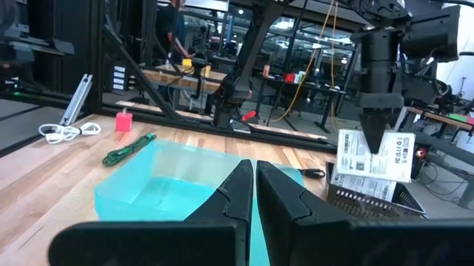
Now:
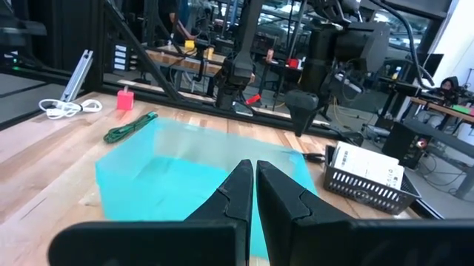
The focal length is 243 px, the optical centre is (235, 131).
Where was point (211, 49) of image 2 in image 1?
[208, 66]
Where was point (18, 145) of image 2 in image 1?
[18, 171]
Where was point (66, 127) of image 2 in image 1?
[65, 151]
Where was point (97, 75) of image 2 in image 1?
[96, 98]
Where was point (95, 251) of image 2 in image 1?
on the gripper
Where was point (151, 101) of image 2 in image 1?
[149, 122]
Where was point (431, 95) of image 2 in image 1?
[426, 104]
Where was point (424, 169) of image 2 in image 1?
[425, 179]
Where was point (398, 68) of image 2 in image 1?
hidden
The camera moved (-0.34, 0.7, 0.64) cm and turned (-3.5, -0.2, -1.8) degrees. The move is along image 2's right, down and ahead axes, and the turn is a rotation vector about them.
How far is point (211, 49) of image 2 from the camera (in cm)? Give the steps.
Match in image 1: (208, 66)
Lens distortion: small
Without the rotation = (208, 66) rotated by (3.5, 0.2, 1.8) degrees = (211, 49)
Disparity in x = 211 - 211 = 0 px, too small to triangulate
Depth ~ 171.1 cm
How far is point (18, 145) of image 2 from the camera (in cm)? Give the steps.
Match in image 1: (18, 171)
Lens distortion: small
Without the rotation = (18, 171) rotated by (3.5, 0.2, 1.8) degrees = (20, 149)
Disparity in y = 149 - 145 = 4 px, too small to triangulate
Depth ~ 36.1 cm
